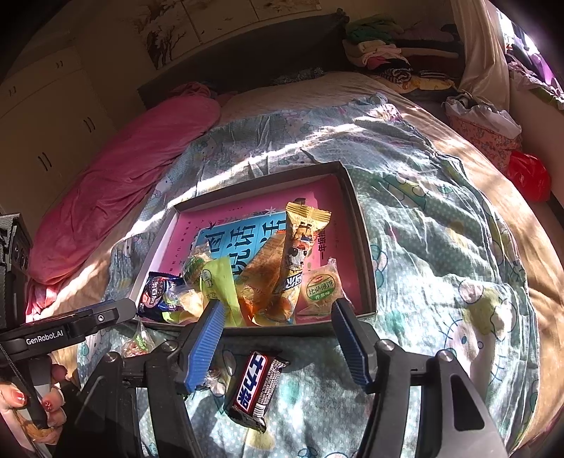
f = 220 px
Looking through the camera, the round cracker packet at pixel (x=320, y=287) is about 17.6 centimeters away.
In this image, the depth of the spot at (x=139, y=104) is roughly 160.7 centimeters.
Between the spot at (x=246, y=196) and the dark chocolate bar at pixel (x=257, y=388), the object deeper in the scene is the spot at (x=246, y=196).
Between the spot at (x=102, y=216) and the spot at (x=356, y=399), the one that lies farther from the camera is the spot at (x=102, y=216).
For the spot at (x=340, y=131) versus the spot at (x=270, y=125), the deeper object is the spot at (x=270, y=125).
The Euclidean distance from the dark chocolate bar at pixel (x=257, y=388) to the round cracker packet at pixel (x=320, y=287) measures 10.2 centimeters.
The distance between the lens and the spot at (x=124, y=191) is 53.7 centimeters.
